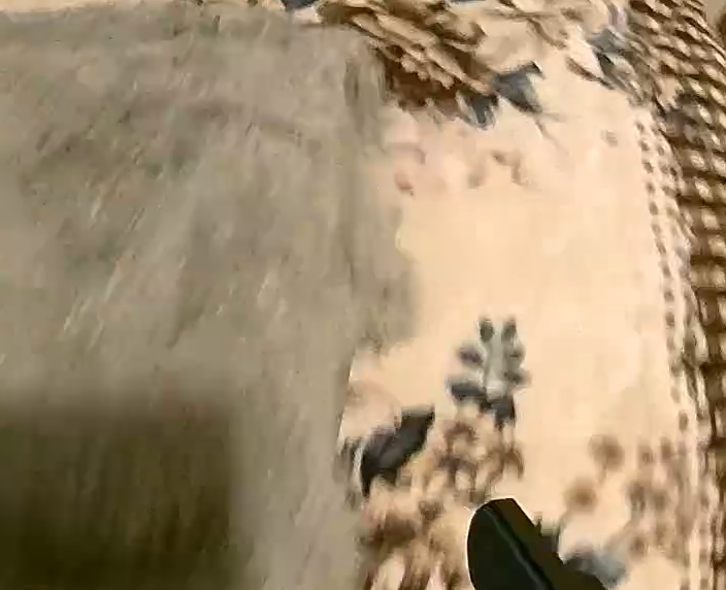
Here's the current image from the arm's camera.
1. So how far away from us is point (688, 345) in this picture in millimetres?
419
2. Compare the depth of point (458, 219) and point (435, 561). Which is farther?
point (458, 219)
3. Give me the range from the camera to point (333, 206). Give it in millimetres.
394
4. Depth of point (648, 517) from the viewer in millimetres?
374
5. In this picture, how far from the camera is point (209, 41) in millimetres?
420
